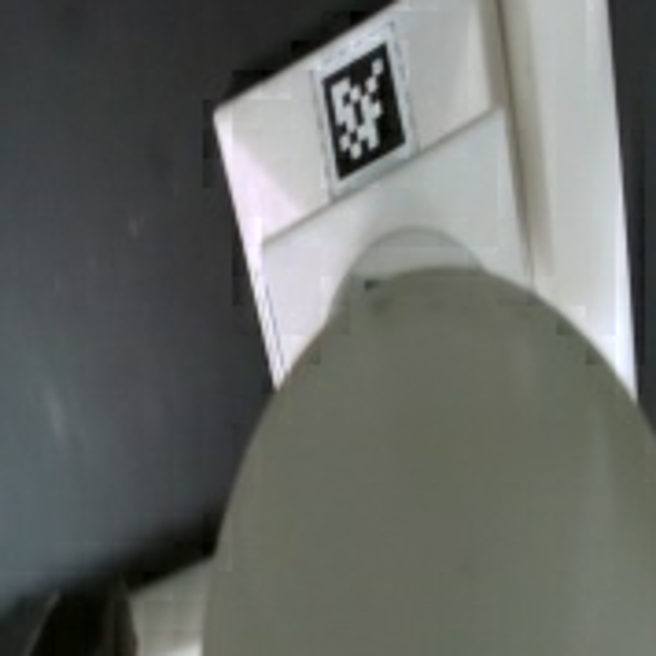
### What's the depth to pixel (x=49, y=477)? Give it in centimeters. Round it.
Its depth is about 21 cm.

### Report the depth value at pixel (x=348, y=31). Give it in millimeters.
179 mm.

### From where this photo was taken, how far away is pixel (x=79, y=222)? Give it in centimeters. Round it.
The depth is 19 cm.

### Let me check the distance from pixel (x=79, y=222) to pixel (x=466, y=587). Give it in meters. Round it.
Straight line: 0.16 m.

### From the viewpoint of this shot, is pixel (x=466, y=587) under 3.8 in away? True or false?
true

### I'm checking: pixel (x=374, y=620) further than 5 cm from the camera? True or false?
true

